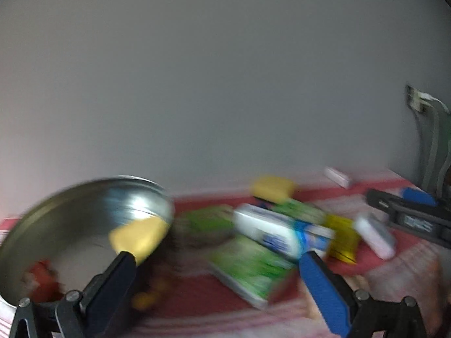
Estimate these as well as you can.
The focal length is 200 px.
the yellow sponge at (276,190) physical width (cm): 6.8
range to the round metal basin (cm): 26.0
